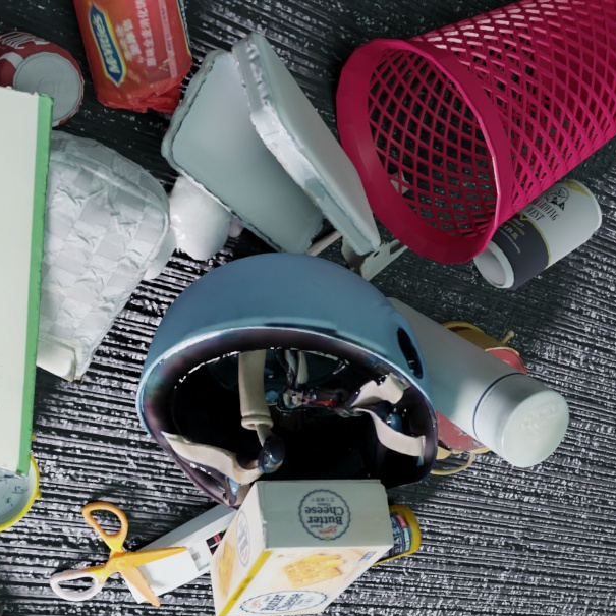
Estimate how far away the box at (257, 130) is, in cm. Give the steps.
Edges: (219, 49), (363, 255)
True size across the line of sight ≈ 19.3 cm
Size in the image = sqrt((363 - 219)^2 + (255 - 49)^2) = 251 px
Focal length ≈ 930 px
Distance from the camera = focal length * true size / size in the image = 930 * 19.3 / 251 = 71.5 cm
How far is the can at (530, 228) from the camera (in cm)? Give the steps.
Edges: (484, 279), (594, 194)
True size across the line of sight ≈ 13.3 cm
Size in the image = sqrt((594 - 484)^2 + (279 - 194)^2) = 139 px
Distance from the camera = focal length * true size / size in the image = 930 * 13.3 / 139 = 89.0 cm
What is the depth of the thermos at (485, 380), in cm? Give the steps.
Edges: (390, 301), (568, 416)
True size across the line of sight ≈ 18.2 cm
Size in the image = sqrt((568 - 390)^2 + (416 - 301)^2) = 212 px
Distance from the camera = focal length * true size / size in the image = 930 * 18.2 / 212 = 79.8 cm
